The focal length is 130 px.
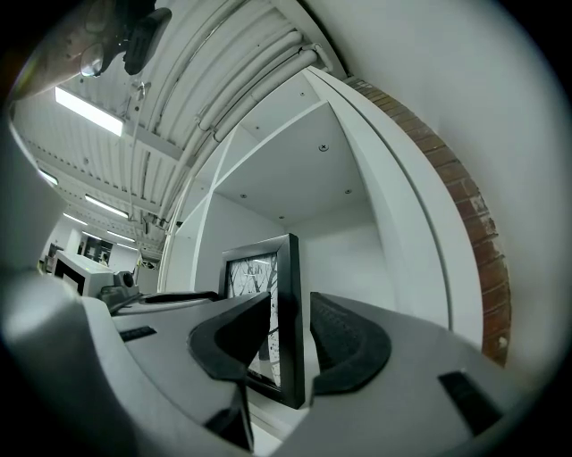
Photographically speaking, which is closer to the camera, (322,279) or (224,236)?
(224,236)

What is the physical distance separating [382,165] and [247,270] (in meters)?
0.144

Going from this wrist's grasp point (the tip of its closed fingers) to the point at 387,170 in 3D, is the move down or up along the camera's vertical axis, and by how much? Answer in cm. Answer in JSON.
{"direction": "up", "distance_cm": 8.5}

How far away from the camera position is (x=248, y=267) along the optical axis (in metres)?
0.133

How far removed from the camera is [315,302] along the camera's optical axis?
0.308 ft

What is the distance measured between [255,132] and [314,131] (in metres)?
0.367

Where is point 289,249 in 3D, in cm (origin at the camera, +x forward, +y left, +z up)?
(11.5, 0.0, -2.0)

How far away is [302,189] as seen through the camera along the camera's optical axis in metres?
0.265

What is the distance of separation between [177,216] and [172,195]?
76.51 inches

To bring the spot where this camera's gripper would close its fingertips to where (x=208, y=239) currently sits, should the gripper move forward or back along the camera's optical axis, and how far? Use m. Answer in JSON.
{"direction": "forward", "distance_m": 0.116}

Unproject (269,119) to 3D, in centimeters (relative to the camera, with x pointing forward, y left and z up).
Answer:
(37.5, 6.4, 36.0)

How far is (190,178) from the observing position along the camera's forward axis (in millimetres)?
603

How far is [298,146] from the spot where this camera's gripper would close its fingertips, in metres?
0.184

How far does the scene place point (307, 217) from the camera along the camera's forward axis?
0.368 metres

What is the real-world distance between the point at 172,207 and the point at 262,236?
249.2 cm

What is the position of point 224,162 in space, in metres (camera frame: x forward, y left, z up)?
(0.293, 0.157, 0.158)

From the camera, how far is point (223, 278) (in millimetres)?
141

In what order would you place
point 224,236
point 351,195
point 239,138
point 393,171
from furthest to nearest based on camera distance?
1. point 239,138
2. point 351,195
3. point 224,236
4. point 393,171

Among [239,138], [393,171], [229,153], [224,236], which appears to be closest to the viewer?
[393,171]

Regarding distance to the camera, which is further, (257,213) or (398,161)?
(257,213)

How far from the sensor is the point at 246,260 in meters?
0.136

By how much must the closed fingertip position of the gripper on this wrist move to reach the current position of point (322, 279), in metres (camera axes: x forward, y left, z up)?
(0.201, -0.088, -0.075)

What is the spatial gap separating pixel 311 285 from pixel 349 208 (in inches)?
8.42

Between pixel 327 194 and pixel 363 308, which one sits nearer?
pixel 363 308

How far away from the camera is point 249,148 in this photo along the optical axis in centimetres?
38.9

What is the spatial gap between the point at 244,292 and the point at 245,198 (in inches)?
8.30

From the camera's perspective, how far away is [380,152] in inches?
2.70
